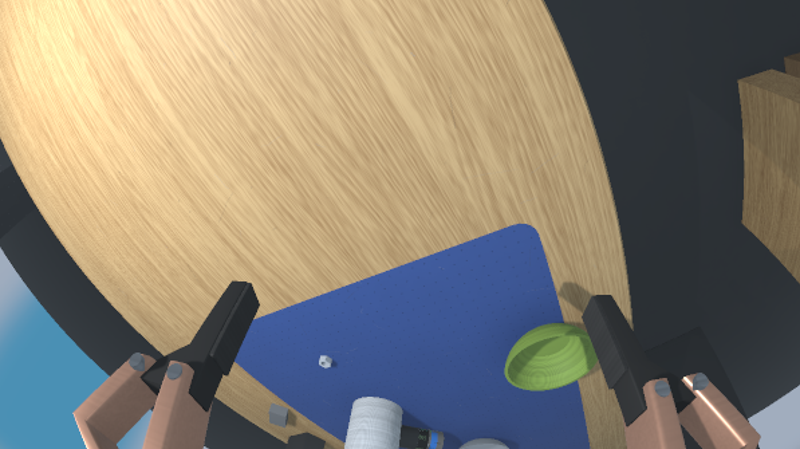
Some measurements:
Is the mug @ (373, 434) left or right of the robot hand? left
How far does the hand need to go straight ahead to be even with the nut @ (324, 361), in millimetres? roughly 125 millimetres
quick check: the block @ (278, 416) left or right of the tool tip left
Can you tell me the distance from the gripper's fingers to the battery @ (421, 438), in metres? roughly 0.386 metres
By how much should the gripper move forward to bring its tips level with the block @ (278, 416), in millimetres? roughly 119 millimetres
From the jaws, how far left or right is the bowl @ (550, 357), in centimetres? right by 12.3 centimetres
